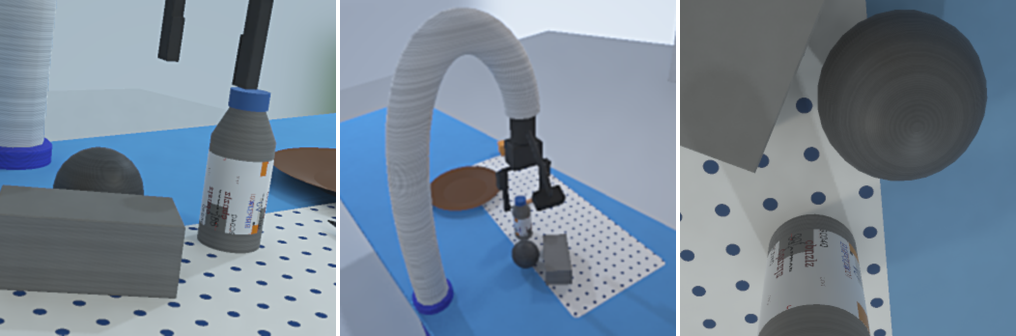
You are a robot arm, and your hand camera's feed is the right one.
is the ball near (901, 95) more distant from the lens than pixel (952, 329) no
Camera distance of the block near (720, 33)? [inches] 6.4 inches
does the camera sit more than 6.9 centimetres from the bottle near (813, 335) yes
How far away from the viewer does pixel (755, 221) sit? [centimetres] 24.8 centimetres
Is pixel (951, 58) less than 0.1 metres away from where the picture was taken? no
